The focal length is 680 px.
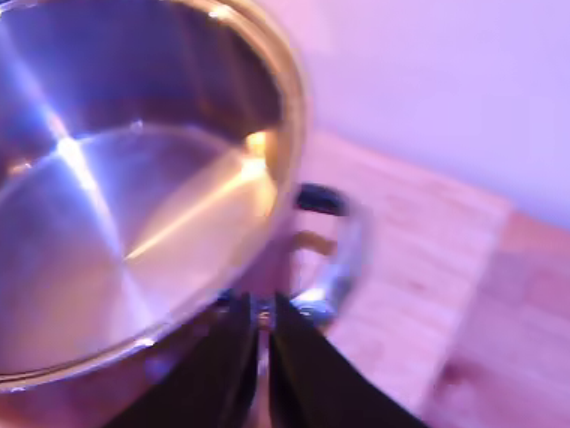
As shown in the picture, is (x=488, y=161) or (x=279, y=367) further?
(x=488, y=161)

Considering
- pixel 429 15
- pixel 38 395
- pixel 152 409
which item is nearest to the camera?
pixel 152 409

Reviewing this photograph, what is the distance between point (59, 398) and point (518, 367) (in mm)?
332

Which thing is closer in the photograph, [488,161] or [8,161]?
[8,161]

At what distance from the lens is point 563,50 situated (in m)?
0.43

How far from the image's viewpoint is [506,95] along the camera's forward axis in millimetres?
480

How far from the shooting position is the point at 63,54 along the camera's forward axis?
1.182ft

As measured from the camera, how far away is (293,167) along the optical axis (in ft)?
0.88

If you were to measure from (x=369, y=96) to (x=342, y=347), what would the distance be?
9.23 inches

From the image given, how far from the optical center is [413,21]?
464 millimetres

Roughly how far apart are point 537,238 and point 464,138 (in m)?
0.09

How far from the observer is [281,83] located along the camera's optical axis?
0.941 ft

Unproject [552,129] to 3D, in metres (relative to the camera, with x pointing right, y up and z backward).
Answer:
(0.187, 0.060, -0.488)

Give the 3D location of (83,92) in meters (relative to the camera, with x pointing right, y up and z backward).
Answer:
(-0.113, 0.068, -0.375)

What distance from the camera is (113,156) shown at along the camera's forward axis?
38.5 centimetres

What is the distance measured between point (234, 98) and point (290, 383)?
25.4 centimetres

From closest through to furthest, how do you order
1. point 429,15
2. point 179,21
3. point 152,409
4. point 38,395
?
1. point 152,409
2. point 38,395
3. point 179,21
4. point 429,15

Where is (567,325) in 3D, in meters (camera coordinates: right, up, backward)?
(0.195, -0.076, -0.492)

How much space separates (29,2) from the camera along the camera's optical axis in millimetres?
339

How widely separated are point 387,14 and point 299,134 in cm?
22.7

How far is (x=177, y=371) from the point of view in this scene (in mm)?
99

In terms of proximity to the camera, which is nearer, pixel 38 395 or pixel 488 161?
pixel 38 395

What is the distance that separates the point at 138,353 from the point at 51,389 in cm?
3.2
